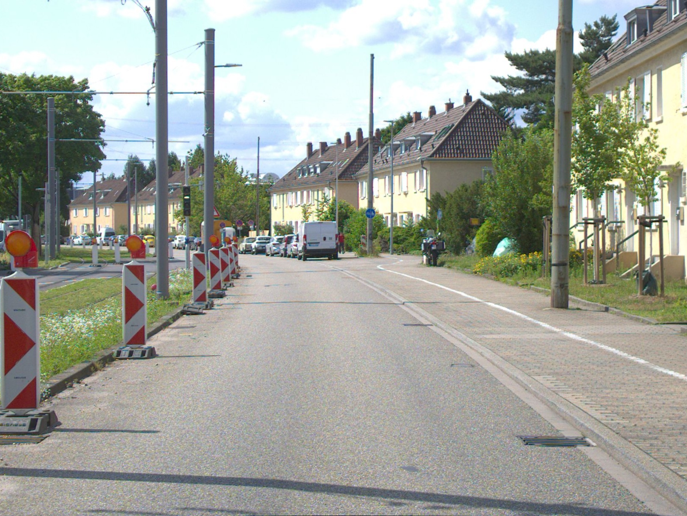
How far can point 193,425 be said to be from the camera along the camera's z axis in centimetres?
1121

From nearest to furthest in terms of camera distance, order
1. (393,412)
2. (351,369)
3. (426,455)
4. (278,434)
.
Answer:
(426,455), (278,434), (393,412), (351,369)

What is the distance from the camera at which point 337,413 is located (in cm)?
1188

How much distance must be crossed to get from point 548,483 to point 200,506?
2205 millimetres

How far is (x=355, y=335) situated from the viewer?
67.1ft

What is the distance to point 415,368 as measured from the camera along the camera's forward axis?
15.9 meters

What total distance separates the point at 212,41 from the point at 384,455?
2049 inches

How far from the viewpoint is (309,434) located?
1067cm

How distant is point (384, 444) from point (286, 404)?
2.36 m

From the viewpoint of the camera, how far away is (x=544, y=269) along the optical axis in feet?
136

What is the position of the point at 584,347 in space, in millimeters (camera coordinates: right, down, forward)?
(3016, 1112, 18431)

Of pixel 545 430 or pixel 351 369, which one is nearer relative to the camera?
pixel 545 430

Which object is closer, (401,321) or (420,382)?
(420,382)

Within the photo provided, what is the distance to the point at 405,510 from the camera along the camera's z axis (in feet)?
25.8

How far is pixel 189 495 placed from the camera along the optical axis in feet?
27.0

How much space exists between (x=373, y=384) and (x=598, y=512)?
6.27 meters

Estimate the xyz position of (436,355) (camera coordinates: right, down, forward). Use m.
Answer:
(1.10, 1.14, 17.42)

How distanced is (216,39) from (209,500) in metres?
53.7

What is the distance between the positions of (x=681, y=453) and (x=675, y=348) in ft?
28.7

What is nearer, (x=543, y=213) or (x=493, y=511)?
(x=493, y=511)

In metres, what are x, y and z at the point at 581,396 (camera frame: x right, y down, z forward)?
(2.11, 1.22, 13.08)

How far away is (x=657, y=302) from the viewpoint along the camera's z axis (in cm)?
2826

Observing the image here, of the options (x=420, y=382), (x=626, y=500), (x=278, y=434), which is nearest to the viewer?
(x=626, y=500)
